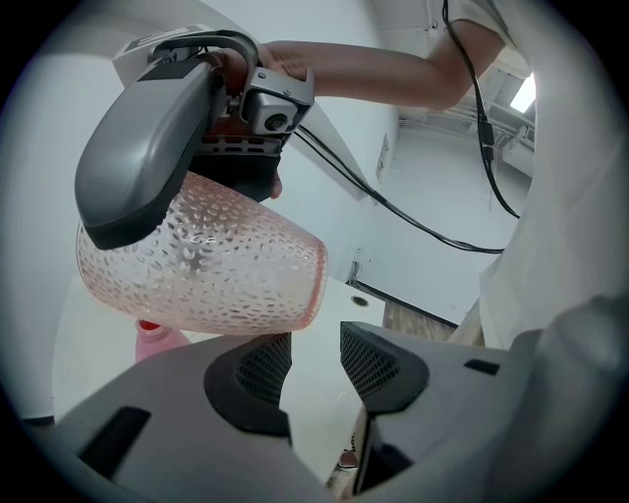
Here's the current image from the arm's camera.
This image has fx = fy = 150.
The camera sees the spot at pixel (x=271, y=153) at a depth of 124mm.
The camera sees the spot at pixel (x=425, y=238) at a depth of 1942mm.
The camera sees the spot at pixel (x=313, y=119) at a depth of 610mm.
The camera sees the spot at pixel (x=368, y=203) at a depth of 2048mm.
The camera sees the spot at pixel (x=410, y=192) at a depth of 2019mm.
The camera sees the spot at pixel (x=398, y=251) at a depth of 2132mm.
